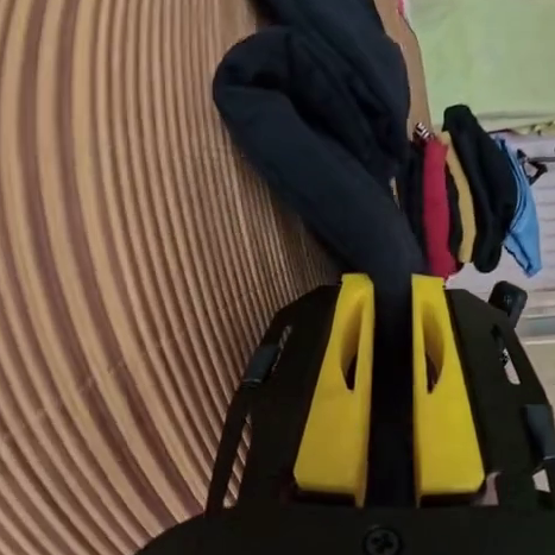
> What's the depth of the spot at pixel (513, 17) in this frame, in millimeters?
That's 1309 millimeters.
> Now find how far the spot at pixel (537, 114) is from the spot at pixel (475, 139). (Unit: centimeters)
~144.6 centimeters
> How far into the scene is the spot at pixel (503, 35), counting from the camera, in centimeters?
The camera is 137.5 centimeters from the spot at pixel (503, 35).
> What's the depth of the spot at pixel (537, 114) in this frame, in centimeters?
Roughly 144.9 centimeters.
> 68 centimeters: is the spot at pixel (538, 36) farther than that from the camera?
Yes
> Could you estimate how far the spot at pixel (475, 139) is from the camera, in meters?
About 0.676 meters from the camera.
